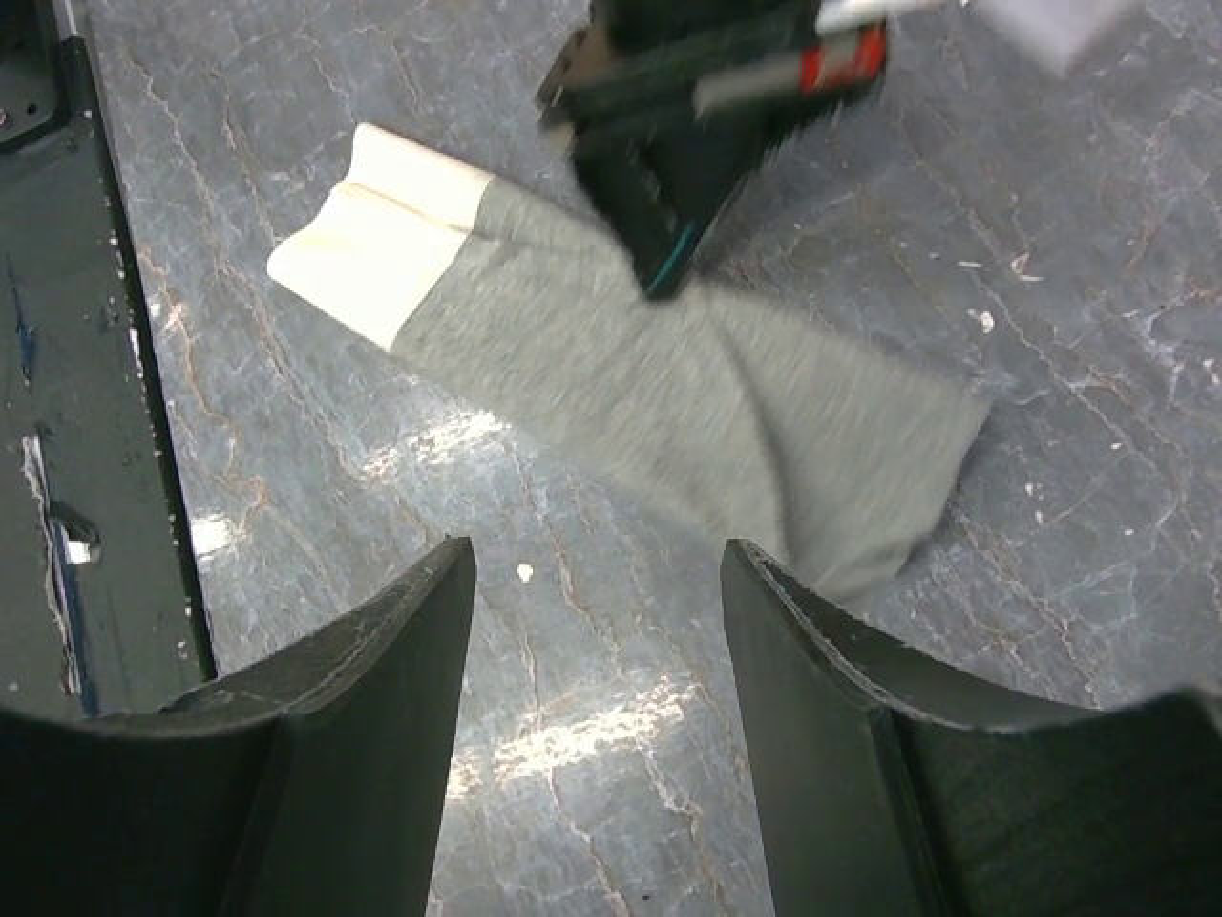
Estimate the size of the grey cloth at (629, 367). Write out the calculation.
Actual size ≈ 22.7 cm
Endpoints: (441, 278), (940, 515)
Size in pixels = √((940 - 441)² + (515 - 278)²) = 552 px
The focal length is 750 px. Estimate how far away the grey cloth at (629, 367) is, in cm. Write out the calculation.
Distance from the camera = focal length · actual size / size in pixels = 750 · 22.7 / 552 = 30.8 cm
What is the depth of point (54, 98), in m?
0.383
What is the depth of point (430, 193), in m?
0.336
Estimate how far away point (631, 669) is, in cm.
29.1
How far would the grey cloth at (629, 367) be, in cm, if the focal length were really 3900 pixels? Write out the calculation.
Distance from the camera = focal length · actual size / size in pixels = 3900 · 22.7 / 552 = 160.4 cm
